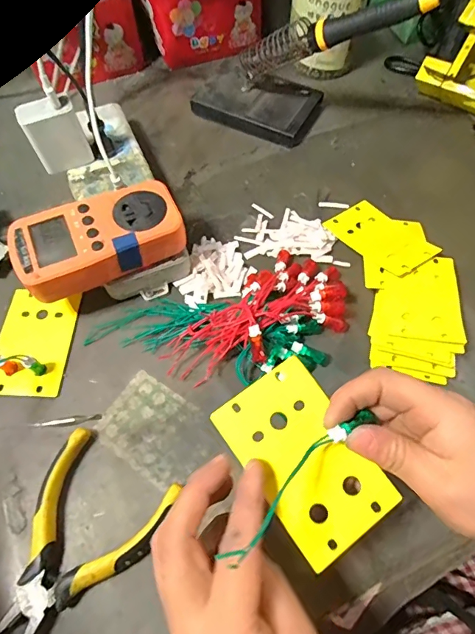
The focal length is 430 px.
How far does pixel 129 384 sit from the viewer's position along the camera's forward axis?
34.2cm

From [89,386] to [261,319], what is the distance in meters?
0.146

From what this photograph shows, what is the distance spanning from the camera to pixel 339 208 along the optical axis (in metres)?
0.425

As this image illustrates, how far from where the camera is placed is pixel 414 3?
33.6cm

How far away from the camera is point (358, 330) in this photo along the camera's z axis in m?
0.361

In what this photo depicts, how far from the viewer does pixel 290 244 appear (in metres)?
0.397

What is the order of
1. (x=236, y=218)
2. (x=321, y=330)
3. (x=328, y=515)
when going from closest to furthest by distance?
(x=328, y=515) → (x=321, y=330) → (x=236, y=218)

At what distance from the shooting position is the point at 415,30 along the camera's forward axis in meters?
0.538

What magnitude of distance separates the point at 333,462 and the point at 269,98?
416 millimetres

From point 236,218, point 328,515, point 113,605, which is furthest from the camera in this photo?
point 236,218

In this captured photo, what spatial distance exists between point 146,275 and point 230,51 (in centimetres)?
35.8

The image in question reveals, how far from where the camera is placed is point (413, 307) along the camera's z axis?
34.5 centimetres

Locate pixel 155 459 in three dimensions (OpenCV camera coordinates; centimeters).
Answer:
(-5.9, 10.3, 31.2)

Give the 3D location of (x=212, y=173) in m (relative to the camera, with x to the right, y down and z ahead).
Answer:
(-0.026, -0.152, 0.454)

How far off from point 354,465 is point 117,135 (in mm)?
385

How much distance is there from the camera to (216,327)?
1.120 feet

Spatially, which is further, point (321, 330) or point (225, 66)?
point (225, 66)

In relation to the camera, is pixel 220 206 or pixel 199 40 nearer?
pixel 220 206

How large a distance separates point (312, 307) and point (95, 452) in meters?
0.198

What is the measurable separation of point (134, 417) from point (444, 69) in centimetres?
48.6

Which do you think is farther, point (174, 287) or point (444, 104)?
point (444, 104)

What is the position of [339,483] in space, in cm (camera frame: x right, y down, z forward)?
(5.5, 9.0, 23.1)

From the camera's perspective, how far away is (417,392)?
0.218 metres
